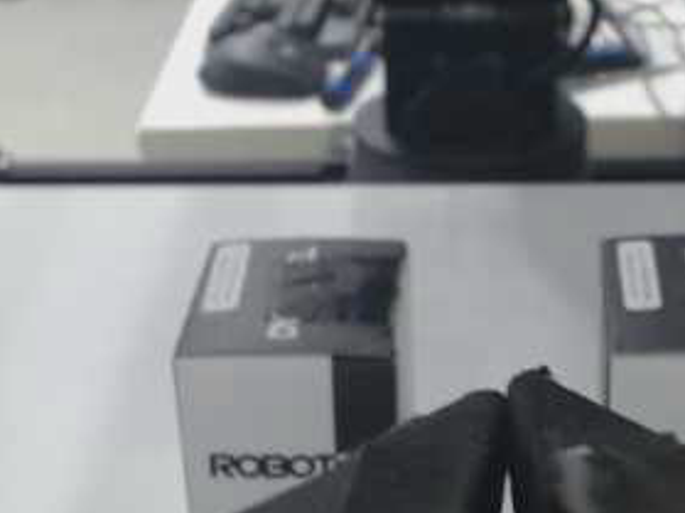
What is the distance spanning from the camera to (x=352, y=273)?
15.14 inches

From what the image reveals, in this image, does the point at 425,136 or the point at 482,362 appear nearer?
the point at 482,362

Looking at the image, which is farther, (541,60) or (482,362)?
(541,60)

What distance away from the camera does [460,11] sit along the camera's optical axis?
1.950 ft

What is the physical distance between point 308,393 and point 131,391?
10.6 cm

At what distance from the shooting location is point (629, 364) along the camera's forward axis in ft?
1.134

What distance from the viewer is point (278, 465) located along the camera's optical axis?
1.181 ft

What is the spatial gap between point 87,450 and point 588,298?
0.158 metres

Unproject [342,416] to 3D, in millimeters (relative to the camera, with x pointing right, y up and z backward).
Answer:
(0, -36, -354)

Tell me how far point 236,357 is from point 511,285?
6.19 inches

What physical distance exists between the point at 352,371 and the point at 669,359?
70 mm

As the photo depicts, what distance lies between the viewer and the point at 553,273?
49.5 cm

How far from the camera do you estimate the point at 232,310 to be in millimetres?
370

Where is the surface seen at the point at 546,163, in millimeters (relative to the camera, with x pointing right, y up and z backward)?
(77, 35, -601)

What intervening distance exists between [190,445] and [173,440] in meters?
0.065

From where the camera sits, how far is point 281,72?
133.5 cm

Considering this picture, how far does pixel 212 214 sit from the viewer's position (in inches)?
21.51

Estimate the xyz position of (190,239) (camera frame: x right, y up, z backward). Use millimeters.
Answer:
(-50, 5, -530)

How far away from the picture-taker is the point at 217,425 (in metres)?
0.356
